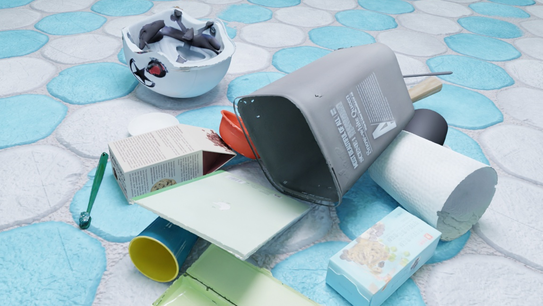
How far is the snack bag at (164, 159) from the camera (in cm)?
78.5
